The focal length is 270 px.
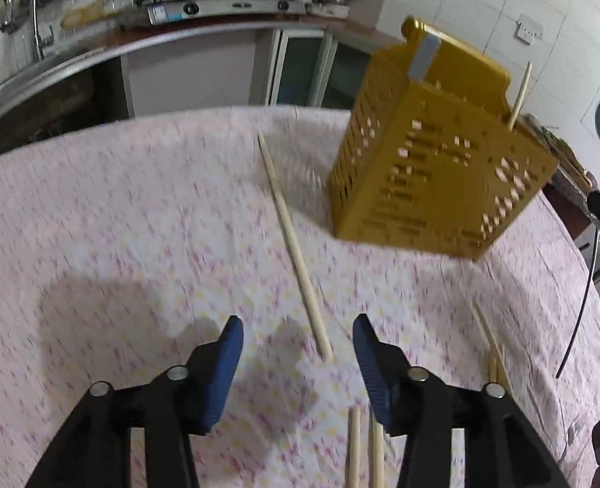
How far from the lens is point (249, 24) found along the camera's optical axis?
27.72 inches

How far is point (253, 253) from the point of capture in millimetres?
183

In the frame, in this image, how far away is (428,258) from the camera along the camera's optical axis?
8.50 inches

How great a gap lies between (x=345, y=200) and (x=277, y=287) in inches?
3.09

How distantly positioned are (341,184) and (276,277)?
0.088 m

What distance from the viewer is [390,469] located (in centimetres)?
11.4

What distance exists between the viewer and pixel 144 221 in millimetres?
179

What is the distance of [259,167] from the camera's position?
236mm

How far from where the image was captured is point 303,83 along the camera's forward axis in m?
1.191

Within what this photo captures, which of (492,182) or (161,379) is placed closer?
(161,379)

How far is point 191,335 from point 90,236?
113mm

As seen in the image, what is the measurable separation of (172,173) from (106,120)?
0.900 metres

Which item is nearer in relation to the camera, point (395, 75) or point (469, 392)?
point (469, 392)

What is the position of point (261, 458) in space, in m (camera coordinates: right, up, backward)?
(-0.020, -0.112, -0.111)

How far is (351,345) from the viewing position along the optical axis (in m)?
0.160

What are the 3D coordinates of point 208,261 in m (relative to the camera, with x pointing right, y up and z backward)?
(-0.060, -0.011, -0.172)

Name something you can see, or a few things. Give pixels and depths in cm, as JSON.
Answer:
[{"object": "long chopstick", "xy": [293, 246], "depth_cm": 19.4}]

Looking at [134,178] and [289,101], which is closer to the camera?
[134,178]
